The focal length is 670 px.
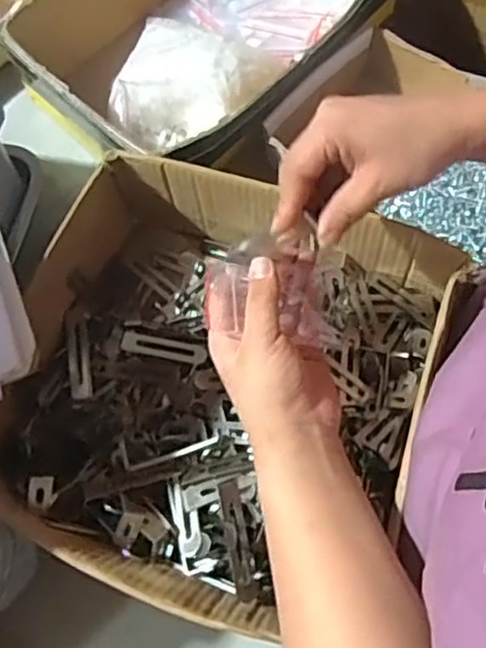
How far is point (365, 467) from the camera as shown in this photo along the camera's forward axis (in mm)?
493

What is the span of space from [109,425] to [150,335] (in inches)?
2.95

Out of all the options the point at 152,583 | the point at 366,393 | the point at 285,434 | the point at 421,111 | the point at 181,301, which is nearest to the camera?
the point at 421,111

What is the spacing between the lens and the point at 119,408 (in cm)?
56.3

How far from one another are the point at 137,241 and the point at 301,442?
0.304 meters

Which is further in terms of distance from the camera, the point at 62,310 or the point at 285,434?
the point at 62,310

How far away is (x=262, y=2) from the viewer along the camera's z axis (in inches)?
26.85

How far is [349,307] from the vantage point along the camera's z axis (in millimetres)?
553

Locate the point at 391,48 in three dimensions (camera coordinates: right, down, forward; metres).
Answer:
(0.144, -0.267, 0.613)

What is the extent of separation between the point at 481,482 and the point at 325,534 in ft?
0.395

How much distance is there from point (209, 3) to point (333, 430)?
502 millimetres

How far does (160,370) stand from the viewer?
1.834 feet

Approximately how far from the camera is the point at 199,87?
59.3 cm

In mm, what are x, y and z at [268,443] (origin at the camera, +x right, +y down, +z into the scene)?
(16, 66, 410)

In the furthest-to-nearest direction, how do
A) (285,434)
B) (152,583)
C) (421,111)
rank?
(152,583) > (285,434) > (421,111)

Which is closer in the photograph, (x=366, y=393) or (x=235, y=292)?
(x=235, y=292)

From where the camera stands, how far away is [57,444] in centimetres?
53.2

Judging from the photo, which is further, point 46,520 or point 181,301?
point 181,301

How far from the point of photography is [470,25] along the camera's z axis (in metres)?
0.691

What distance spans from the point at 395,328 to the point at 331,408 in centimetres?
15.1

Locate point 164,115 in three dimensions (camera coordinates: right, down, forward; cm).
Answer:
(-7.5, -19.6, 61.6)

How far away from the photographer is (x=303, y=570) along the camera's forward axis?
1.263 ft

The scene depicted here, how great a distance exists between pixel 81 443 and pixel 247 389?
178 millimetres
